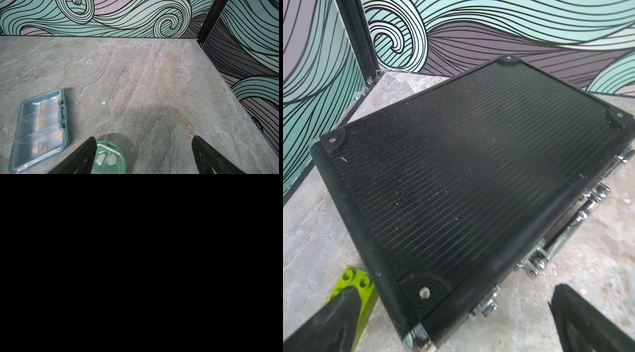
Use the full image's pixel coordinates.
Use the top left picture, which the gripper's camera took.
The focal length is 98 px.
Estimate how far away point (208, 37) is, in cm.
39.1
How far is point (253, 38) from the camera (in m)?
0.249
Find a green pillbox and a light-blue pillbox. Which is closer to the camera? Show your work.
Green pillbox: at (110, 158), depth ≈ 14.3 cm
Light-blue pillbox: at (40, 128), depth ≈ 17.1 cm
Depths: 14.3 < 17.1
Answer: green pillbox
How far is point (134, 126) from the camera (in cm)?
18.9
